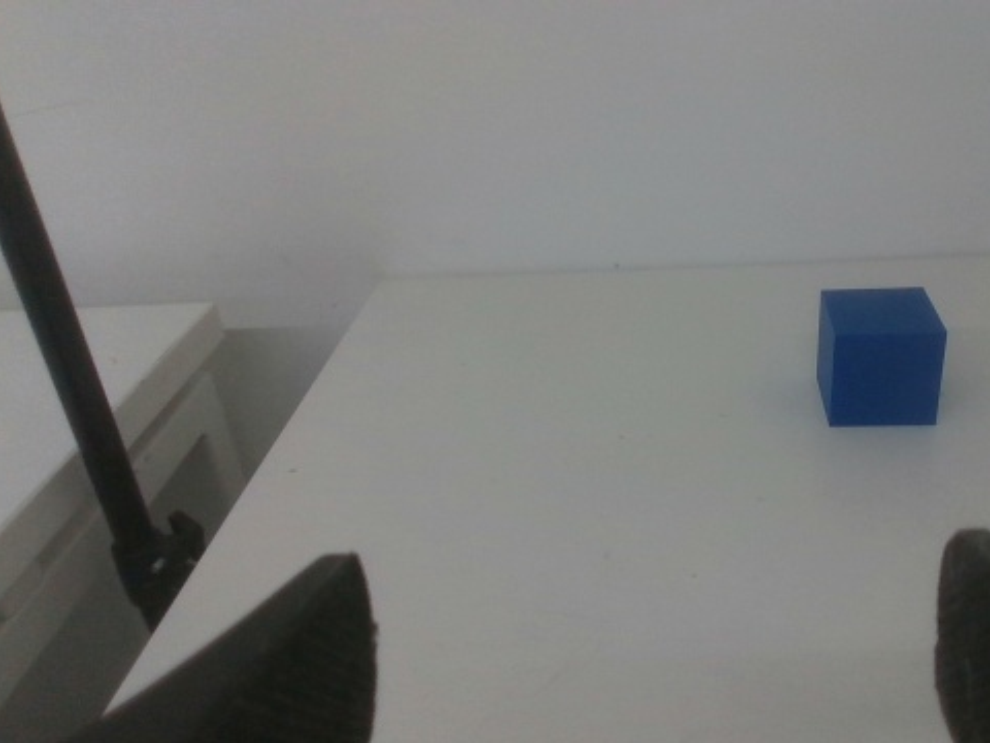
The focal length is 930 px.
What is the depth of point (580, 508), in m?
0.41
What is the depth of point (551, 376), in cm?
52.6
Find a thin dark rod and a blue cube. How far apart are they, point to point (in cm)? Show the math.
Thin dark rod: pixel (67, 353), depth ≈ 41.9 cm
Blue cube: pixel (879, 356), depth ≈ 44.3 cm
Difference in the image plane ≈ 36.9 cm
Depth difference = 44.3 - 41.9 = 2.4 cm
Distance = √(difference in the image plane² + depth difference²) = √(36.9² + 2.4²) = 37.0 cm
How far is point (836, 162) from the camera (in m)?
0.61
